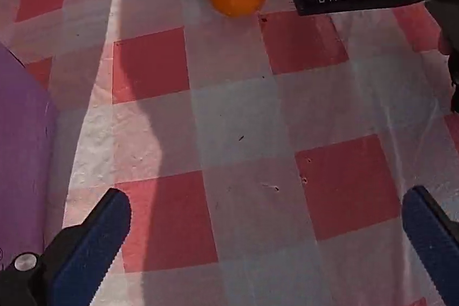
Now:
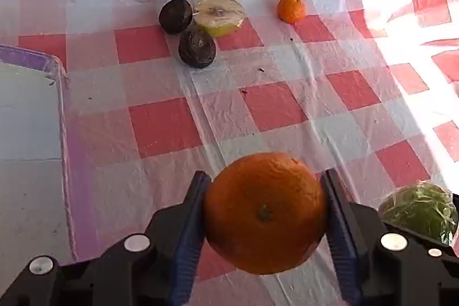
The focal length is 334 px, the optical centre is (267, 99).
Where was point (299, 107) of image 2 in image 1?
[340, 44]
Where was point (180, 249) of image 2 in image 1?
on the gripper
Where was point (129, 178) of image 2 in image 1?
[95, 128]
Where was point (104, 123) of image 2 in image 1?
[85, 62]
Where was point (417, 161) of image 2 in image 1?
out of view
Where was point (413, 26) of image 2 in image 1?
out of view
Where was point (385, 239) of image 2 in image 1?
on the gripper
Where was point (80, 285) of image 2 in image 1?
on the gripper
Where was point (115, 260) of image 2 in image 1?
on the gripper
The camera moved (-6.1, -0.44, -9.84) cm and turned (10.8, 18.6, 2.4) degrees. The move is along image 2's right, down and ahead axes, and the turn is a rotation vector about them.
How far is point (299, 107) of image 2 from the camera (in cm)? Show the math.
Same point in image 1: (340, 44)
Lens distortion: small
Corrected for the turn = (340, 44) rotated by (-10.8, -18.6, -2.4) degrees = (229, 108)
Disparity in x = 229 - 299 = -70 px
Pixels from centre = 229 - 267 = -38 px
Depth = (focal length * move right - pixels from centre * move ahead) / disparity = (334 * (-6.1) - (-38) * (-9.84)) / (-70) = (-2037.4 - 373.92) / (-70) = -2411.32 / (-70) = 34.4 cm
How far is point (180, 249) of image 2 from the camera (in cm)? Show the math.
Same point in image 1: it moves with the camera, so can't triangulate
Estimated depth ~ 7.8 cm
